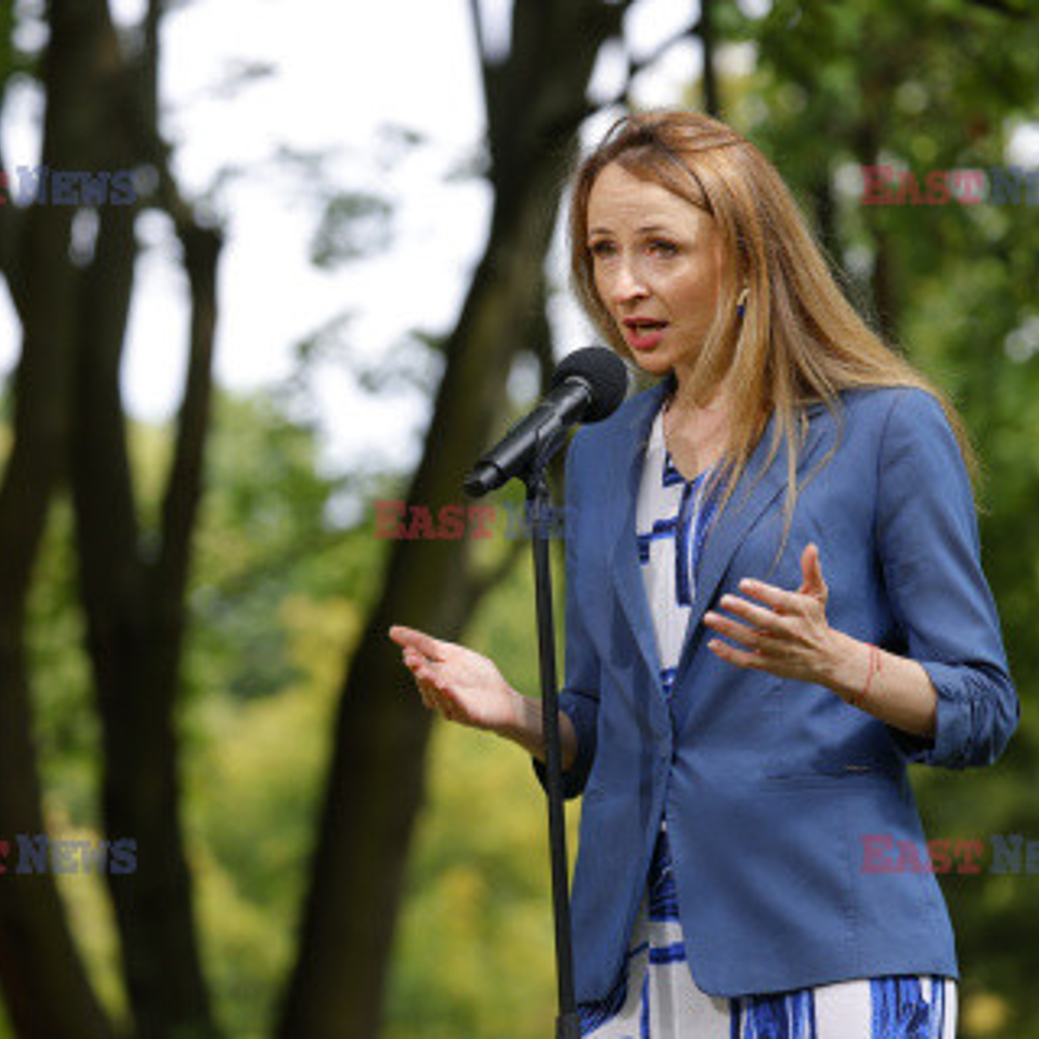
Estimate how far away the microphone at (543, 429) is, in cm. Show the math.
Edges: (603, 346), (476, 499)
True size parallel to the image plane ≈ 24.8 cm
Apparent size = √((603 - 476)² + (499 - 346)²) = 199 px
Focal length ≈ 4400 px
Distance from the camera = focal length × true size / apparent size = 4400 × 24.8 / 199 = 548.3 cm
